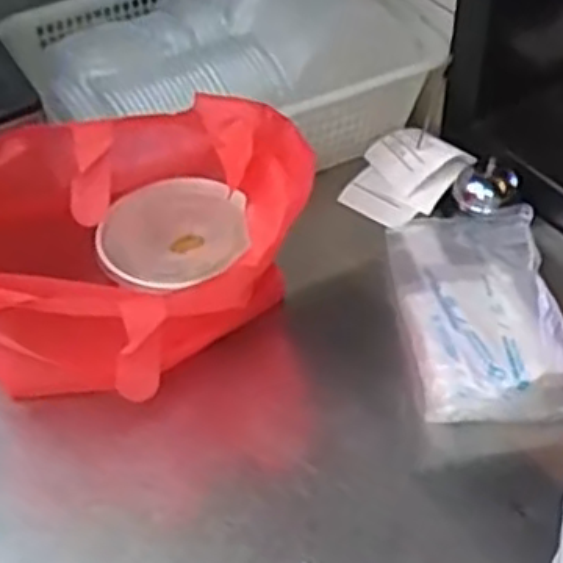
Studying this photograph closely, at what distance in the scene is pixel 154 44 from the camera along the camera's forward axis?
0.92 metres

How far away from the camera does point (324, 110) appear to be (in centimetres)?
87.9

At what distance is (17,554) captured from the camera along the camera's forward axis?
0.64 metres

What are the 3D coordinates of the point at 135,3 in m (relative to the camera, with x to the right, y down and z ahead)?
(-0.157, -0.296, 1.024)

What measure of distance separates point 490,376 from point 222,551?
0.25 meters

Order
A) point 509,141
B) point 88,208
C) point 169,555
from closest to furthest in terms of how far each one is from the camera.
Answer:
point 169,555 → point 88,208 → point 509,141

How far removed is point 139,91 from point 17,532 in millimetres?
413

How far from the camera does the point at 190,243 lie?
76.6 cm

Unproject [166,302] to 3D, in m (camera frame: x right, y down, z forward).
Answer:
(-0.080, 0.016, 0.640)

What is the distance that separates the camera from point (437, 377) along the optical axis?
723 millimetres

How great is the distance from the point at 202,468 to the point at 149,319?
0.459 ft

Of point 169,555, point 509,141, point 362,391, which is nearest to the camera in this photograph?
point 169,555

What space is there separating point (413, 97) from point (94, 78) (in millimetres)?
319

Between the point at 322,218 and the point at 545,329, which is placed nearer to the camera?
the point at 545,329

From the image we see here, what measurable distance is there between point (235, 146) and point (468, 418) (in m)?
0.27

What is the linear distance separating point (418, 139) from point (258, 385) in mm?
308

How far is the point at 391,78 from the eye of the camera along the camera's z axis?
0.92 metres

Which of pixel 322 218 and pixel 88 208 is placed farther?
pixel 322 218

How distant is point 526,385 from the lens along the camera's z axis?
27.53 inches

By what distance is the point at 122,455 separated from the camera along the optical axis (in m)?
0.70

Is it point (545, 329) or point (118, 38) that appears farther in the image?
point (118, 38)

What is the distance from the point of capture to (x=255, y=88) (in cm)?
86.8

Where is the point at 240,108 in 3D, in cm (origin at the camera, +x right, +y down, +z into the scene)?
(-3.0, -12.5, 68.4)
